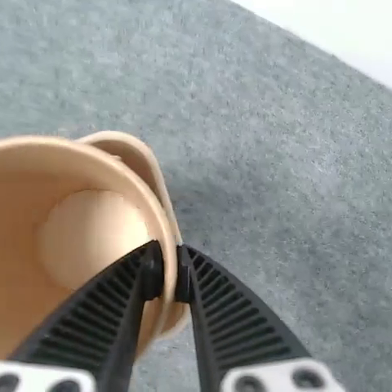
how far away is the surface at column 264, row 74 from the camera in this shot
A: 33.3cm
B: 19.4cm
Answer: A
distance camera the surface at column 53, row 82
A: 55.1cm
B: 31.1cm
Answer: B
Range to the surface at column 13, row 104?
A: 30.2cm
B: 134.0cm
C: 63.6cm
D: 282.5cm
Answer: A
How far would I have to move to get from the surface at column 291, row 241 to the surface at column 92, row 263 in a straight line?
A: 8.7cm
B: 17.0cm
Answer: B
